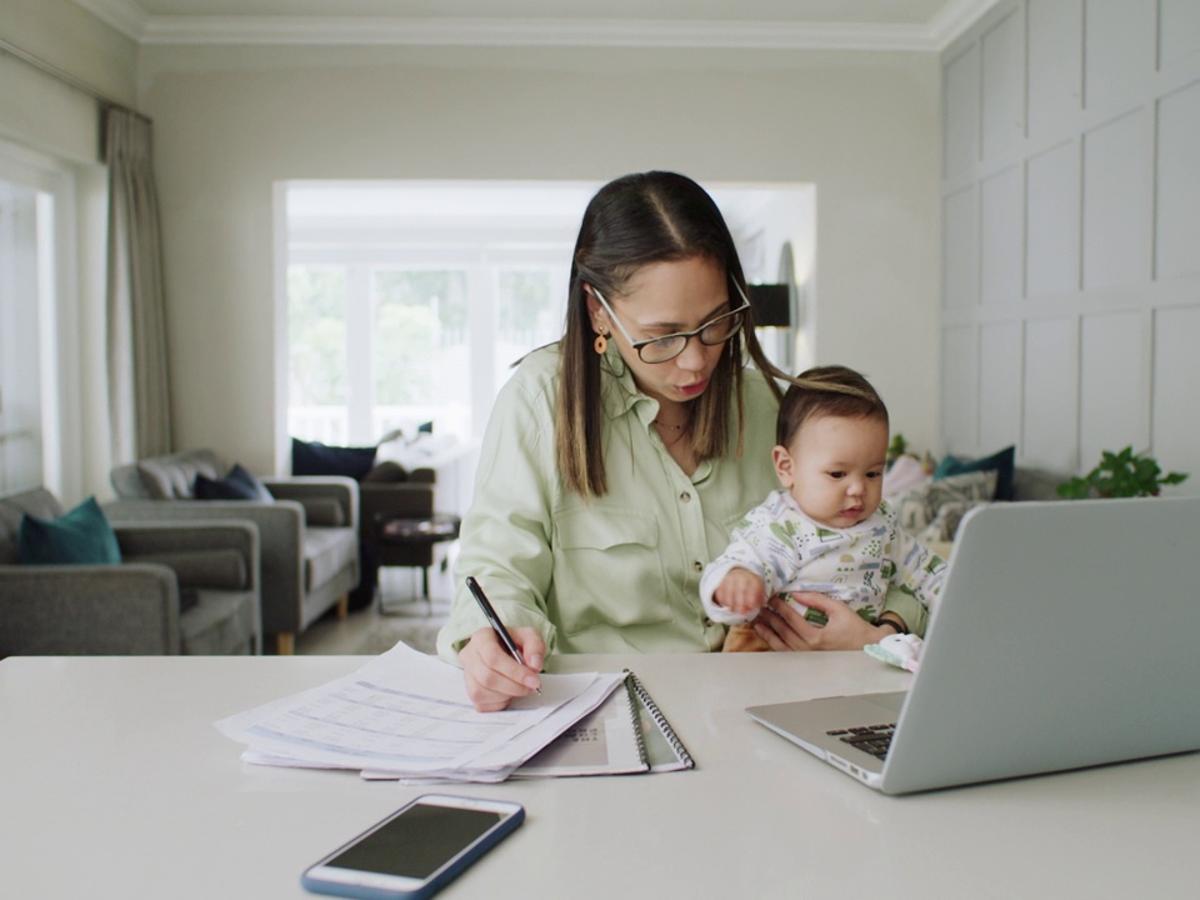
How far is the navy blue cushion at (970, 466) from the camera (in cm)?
417.2
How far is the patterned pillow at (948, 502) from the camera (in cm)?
413.7
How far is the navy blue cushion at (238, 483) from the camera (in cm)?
468.9
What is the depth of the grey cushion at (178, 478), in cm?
464.8
